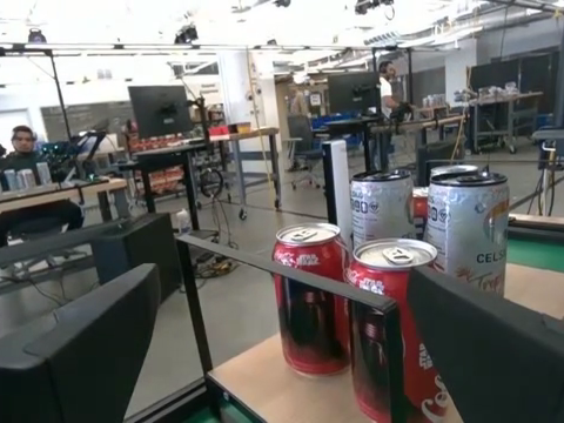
Operator: Am I right that pixel (337, 94) is closer to the camera than pixel (44, 123), or not? Return a boolean.
Robot: True
Operator: need distance pixel (44, 123) to pixel (96, 19)
No need to be exact.
Robot: ~1.2 meters
Operator: I'm wondering how far pixel (208, 29) is from pixel (369, 92). No need to be exact.
Robot: ~2.1 meters
Operator: Between pixel (344, 355) and pixel (337, 94), how far is it? No need to be exact.
Robot: ~3.0 meters
Operator: What margin of depth does pixel (208, 29) have over pixel (344, 355)? No need to be exact.
Robot: ~3.8 meters
Operator: Pixel (369, 92) and pixel (96, 19): how much farther off is the second one? No need to be exact.
Robot: ~0.5 meters
Operator: Compute the depth of pixel (152, 371) in camera coordinates. No need to be exact.
Robot: ~1.8 meters
